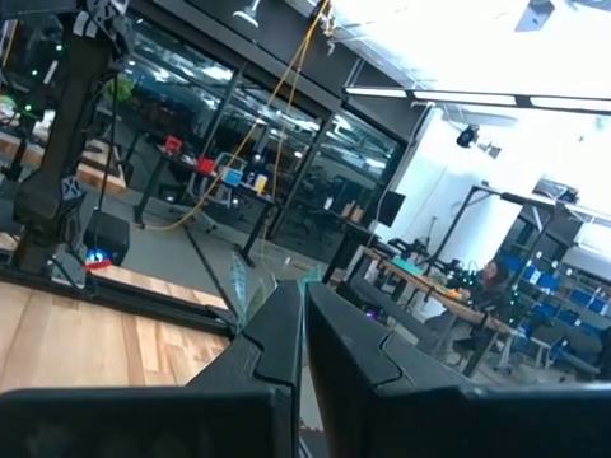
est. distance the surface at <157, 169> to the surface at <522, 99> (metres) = 3.36
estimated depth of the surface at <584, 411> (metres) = 0.04
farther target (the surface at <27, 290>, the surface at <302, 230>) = surface at <302, 230>
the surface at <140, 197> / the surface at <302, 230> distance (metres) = 1.94
